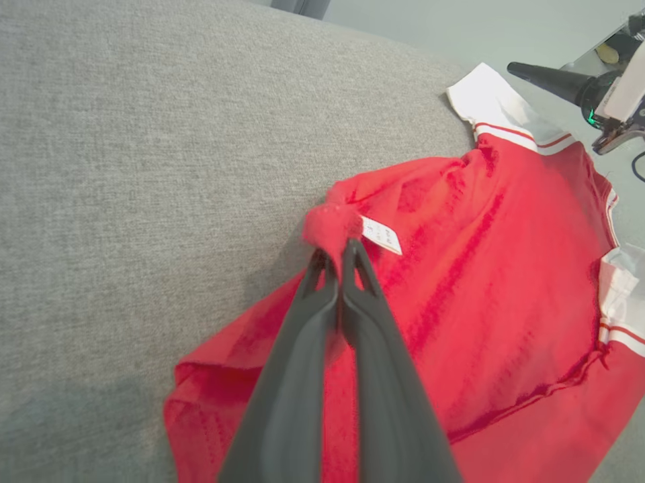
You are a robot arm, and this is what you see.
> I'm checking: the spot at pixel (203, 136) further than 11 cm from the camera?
Yep
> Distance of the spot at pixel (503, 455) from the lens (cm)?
Around 15.3 cm
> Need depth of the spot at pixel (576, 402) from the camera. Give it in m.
Around 0.186 m
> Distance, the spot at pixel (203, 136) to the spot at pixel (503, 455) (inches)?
Around 8.1 in
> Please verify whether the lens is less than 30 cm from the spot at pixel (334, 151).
Yep
